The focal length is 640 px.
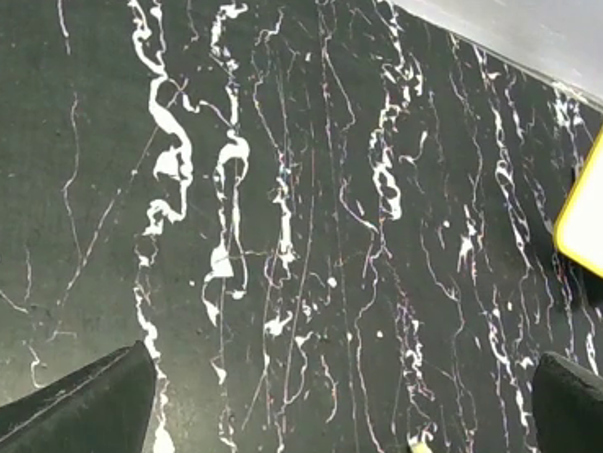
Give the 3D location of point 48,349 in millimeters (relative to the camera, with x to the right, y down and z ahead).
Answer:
(-114, 56, 294)

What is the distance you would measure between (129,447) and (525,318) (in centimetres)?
45.2

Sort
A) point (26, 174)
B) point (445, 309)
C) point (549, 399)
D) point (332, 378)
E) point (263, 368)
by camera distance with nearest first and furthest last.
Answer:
1. point (549, 399)
2. point (26, 174)
3. point (263, 368)
4. point (332, 378)
5. point (445, 309)

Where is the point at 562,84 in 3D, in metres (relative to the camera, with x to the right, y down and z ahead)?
(0.292, -0.158, 0.709)

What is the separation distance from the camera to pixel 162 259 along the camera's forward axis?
1.129 ft

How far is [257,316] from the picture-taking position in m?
0.367

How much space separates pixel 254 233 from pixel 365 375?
11.4cm

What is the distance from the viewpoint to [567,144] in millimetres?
670

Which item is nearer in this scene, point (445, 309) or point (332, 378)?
point (332, 378)

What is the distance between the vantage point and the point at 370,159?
1.544 feet

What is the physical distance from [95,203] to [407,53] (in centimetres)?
31.5

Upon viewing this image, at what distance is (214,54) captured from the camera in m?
0.414

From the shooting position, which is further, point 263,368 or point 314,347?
point 314,347

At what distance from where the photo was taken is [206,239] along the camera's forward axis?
14.32 inches

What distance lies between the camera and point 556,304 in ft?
1.836

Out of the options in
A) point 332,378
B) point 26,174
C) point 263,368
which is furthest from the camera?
point 332,378

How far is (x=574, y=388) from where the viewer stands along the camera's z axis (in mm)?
114

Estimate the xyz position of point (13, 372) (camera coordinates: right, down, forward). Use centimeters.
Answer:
(-12.5, 6.4, 28.2)

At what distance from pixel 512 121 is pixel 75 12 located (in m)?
0.412

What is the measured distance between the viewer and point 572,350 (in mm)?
553

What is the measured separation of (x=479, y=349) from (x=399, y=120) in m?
0.188

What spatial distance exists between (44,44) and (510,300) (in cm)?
38.3

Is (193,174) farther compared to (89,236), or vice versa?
(193,174)
